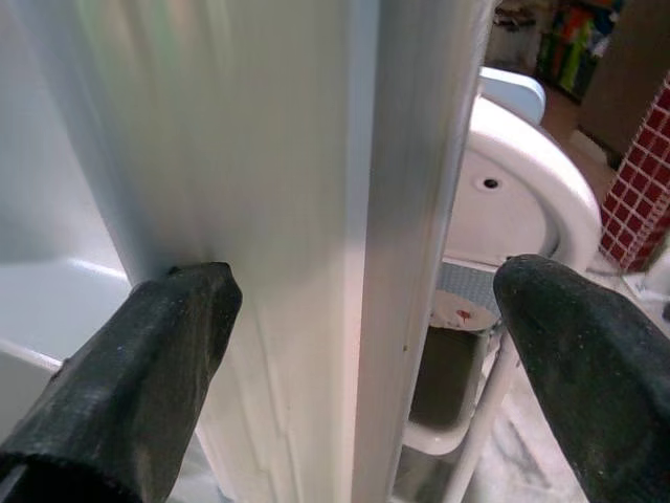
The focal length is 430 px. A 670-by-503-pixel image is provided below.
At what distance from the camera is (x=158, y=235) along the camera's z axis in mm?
94

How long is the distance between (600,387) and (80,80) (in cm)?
10.2

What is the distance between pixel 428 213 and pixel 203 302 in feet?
0.23

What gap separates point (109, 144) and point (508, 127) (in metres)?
0.16

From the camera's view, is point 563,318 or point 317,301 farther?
point 317,301

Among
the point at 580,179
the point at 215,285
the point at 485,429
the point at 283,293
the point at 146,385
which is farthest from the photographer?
the point at 485,429

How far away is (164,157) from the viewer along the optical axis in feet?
0.28

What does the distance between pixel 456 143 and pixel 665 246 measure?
3.968 feet

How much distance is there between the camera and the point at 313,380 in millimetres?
162

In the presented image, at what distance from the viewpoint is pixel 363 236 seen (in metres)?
0.12

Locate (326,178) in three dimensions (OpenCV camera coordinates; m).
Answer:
(-0.002, -0.017, 0.103)

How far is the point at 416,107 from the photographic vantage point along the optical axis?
100 millimetres

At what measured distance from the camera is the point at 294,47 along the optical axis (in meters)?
0.08

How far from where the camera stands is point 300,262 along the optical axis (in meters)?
0.12

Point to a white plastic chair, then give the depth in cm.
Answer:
[522,179], 20.2 cm

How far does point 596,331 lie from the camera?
0.07 m

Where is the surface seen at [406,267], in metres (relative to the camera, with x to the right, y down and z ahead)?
(0.023, 0.006, 0.135)

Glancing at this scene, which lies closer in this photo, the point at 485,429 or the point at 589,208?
the point at 589,208
